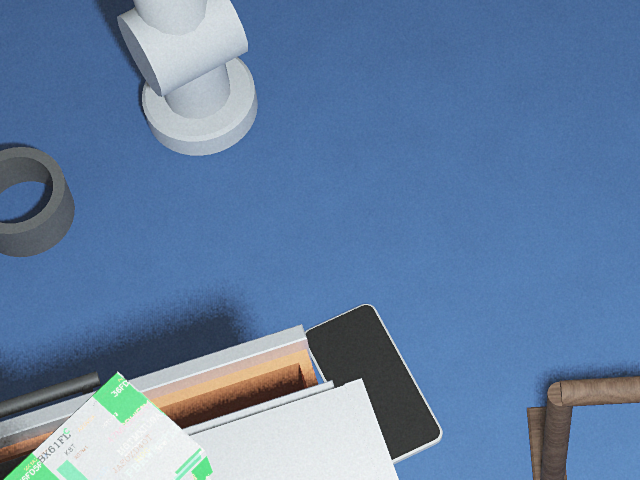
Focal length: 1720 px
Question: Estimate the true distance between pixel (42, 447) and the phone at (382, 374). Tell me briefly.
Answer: The distance is about 0.82 m.

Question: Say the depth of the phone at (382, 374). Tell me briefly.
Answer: I'd say 1.60 m.

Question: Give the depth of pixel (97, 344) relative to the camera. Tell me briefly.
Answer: Depth: 1.65 m.

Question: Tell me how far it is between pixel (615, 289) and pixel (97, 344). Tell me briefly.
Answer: Around 0.50 m, point to point.

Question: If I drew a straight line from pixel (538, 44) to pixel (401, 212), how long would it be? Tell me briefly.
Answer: roughly 0.24 m

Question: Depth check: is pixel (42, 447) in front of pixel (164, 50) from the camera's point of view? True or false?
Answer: true

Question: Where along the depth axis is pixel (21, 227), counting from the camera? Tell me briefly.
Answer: 1.67 m.

